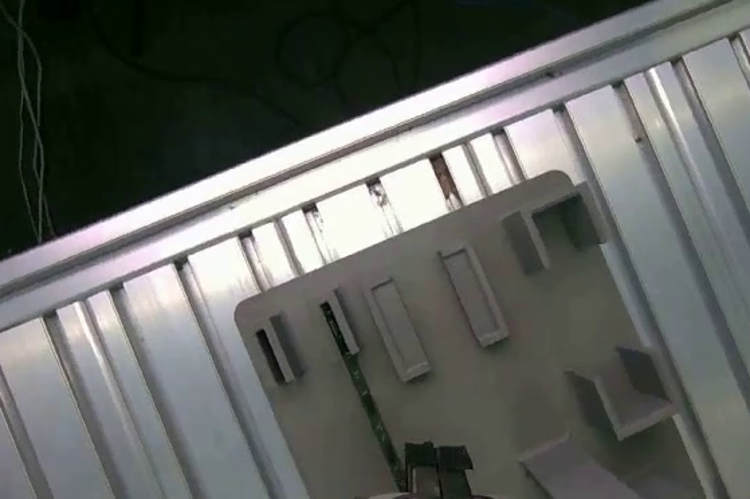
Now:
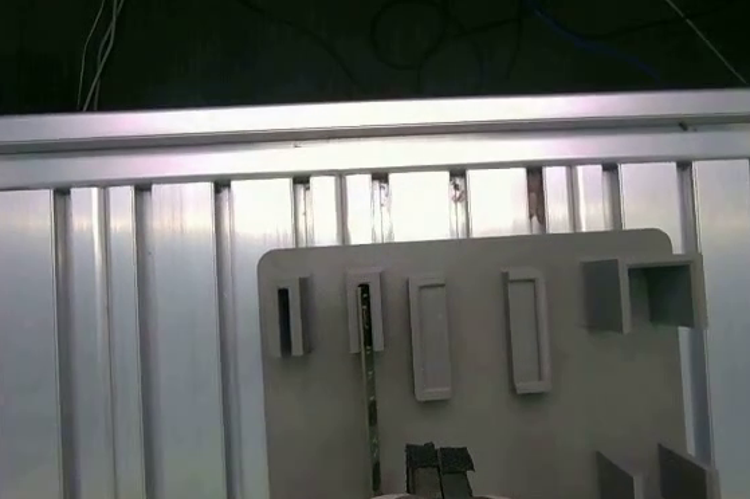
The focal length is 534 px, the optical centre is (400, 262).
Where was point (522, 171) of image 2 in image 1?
[426, 161]
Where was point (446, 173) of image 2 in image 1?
[363, 186]
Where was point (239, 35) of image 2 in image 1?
[159, 106]
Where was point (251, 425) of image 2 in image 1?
[276, 451]
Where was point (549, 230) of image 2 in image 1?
[465, 202]
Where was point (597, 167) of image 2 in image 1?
[487, 135]
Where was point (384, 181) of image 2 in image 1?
[315, 210]
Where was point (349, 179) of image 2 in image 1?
[284, 219]
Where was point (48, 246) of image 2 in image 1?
[55, 363]
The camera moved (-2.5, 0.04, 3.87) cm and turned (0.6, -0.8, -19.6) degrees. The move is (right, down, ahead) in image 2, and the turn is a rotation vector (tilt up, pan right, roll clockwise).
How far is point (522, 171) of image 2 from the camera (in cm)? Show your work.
Same point in image 1: (426, 161)
Lens distortion: small
Without the rotation = (426, 161) rotated by (-0.6, 0.8, 19.6) degrees = (465, 182)
Parallax in x = 465 − 522 = -57 px
Pixels from centre = 465 − 400 = 65 px
Depth = (focal length × move right − pixels from centre × move ahead) ÷ parallax = (534 × (-2.5) − 65 × 3.87) ÷ (-57) = (-1335 − 251.55) ÷ (-57) = -1586.55 ÷ (-57) = 27.8 cm
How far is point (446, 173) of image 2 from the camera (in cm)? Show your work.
Same point in image 1: (363, 186)
Lens distortion: small
Without the rotation = (363, 186) rotated by (-0.6, 0.8, 19.6) degrees = (397, 185)
Parallax in x = 397 − 446 = -49 px
Pixels from centre = 397 − 400 = -3 px
Depth = (focal length × move right − pixels from centre × move ahead) ÷ parallax = (534 × (-2.5) − (-3) × 3.87) ÷ (-49) = (-1335 − (-11.61)) ÷ (-49) = -1323.39 ÷ (-49) = 27.0 cm
